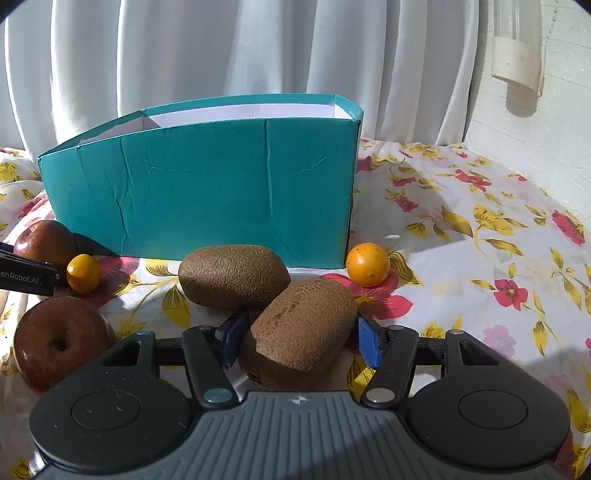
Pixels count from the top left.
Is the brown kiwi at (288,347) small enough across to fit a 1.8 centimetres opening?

No.

